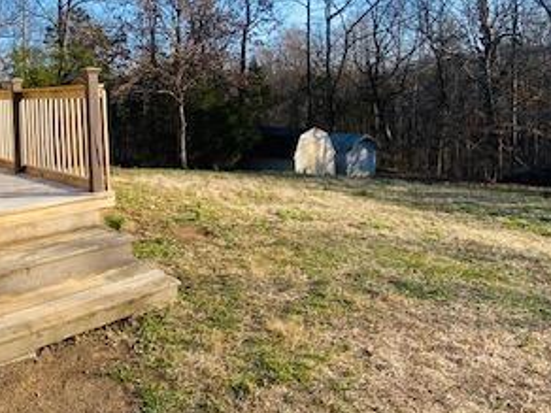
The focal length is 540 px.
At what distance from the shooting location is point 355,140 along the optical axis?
57.7 ft

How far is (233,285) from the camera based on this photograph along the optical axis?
4236 mm

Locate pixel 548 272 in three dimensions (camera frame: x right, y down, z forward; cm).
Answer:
(225, 50, 540)

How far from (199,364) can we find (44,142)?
9.77 feet

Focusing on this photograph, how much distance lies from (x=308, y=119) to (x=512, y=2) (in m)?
8.18

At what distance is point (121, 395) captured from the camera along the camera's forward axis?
272 cm

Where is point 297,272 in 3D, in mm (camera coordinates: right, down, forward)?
(129, 505, 4704)

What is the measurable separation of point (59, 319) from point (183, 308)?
3.02 ft

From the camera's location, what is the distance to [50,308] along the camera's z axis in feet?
10.0

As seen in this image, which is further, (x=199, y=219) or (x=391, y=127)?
(x=391, y=127)

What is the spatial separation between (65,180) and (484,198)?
814 centimetres

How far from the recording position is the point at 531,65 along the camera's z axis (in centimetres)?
1950

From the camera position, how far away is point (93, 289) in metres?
3.37

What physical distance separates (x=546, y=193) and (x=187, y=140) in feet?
33.2

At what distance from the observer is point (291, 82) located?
78.6ft

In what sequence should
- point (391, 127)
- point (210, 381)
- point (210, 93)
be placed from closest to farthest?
1. point (210, 381)
2. point (210, 93)
3. point (391, 127)

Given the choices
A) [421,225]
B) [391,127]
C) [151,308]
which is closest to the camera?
[151,308]

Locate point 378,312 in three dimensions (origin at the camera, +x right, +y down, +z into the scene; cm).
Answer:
(63, 67, 402)

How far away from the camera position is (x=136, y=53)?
15220mm

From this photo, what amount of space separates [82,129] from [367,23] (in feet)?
65.6

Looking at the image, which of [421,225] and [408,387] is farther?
[421,225]

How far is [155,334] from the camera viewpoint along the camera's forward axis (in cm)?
332

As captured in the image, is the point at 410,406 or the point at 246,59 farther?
the point at 246,59
